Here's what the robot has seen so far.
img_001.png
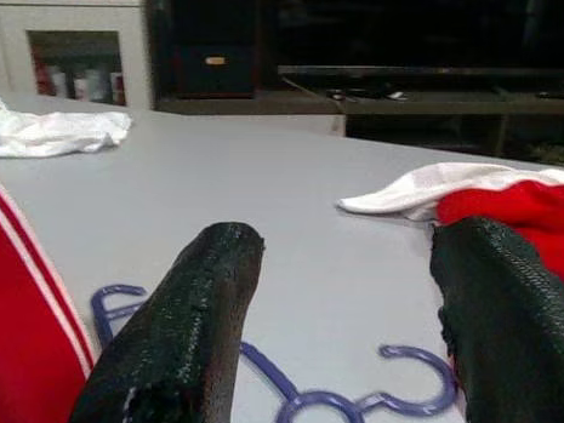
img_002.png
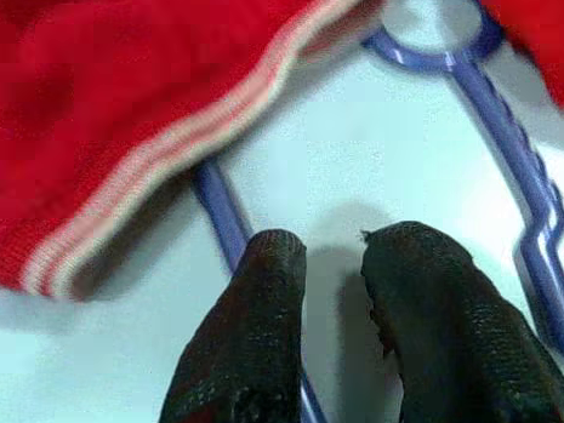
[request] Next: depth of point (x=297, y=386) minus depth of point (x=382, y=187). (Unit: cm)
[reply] -5.9
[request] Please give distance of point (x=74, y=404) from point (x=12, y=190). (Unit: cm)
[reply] 5.2
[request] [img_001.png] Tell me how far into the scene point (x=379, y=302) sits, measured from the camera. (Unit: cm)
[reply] 35.6
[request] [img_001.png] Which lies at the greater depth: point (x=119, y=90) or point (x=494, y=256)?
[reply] point (x=119, y=90)
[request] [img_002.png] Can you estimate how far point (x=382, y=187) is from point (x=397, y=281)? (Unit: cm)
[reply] 4.6
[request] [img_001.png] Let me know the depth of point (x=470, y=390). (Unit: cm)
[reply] 8.3
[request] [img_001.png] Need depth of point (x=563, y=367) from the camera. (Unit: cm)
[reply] 5.8
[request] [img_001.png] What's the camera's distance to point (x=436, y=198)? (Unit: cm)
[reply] 47.6
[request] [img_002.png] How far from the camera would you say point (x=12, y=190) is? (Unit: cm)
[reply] 11.7
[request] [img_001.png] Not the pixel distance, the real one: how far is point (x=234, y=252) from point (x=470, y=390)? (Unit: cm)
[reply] 4.8
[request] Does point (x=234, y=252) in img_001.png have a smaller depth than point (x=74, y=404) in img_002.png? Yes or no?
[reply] yes
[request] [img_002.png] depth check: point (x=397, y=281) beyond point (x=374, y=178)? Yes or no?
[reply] no
